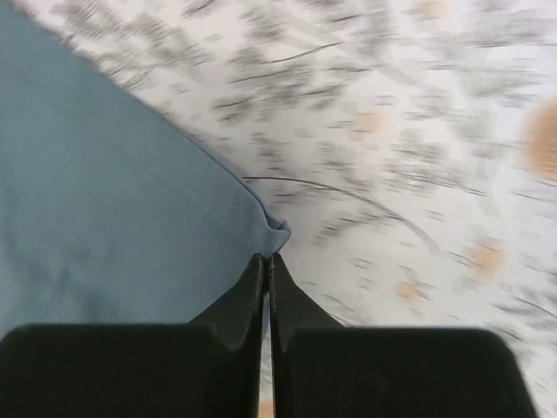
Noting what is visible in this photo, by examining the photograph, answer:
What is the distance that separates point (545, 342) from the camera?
0.189 m

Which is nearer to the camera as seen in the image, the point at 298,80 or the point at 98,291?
the point at 298,80

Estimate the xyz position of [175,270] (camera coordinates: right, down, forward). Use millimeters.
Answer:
(-49, 29, 174)

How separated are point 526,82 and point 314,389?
17.8 centimetres

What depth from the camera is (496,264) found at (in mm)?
179

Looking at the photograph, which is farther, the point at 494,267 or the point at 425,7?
the point at 494,267

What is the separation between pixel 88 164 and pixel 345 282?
13.3cm

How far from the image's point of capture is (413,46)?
155 mm

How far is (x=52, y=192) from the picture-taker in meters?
0.168

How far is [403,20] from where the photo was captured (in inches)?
6.01

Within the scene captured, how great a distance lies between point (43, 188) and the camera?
0.551ft

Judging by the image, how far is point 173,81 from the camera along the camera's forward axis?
0.158 m

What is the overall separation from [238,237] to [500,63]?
135 millimetres

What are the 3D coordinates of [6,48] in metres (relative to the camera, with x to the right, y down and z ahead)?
(-0.116, -0.069, 0.154)

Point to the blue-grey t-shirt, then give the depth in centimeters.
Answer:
(82, 173), 16.6 centimeters

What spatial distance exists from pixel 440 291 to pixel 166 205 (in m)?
0.139

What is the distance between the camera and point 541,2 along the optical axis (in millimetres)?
152
